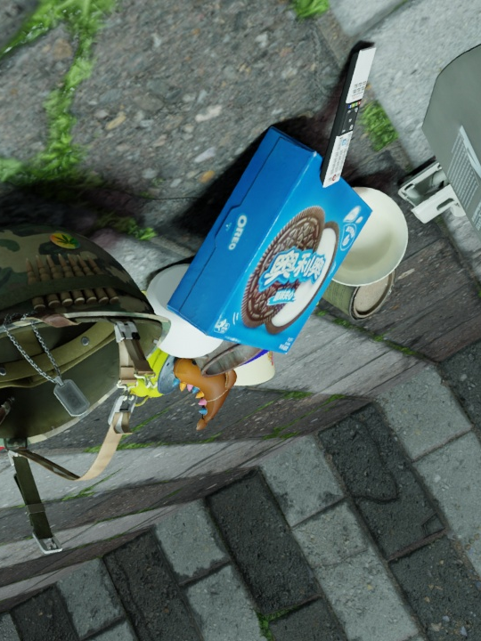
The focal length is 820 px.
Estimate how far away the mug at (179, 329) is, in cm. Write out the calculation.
Opposite edges: (158, 272), (197, 358)
Actual size ~ 10.6 cm
Size in pixels = sqrt((197 - 158)**2 + (358 - 272)**2) = 94 px
Distance = focal length * actual size / size in pixels = 820 * 10.6 / 94 = 92.5 cm
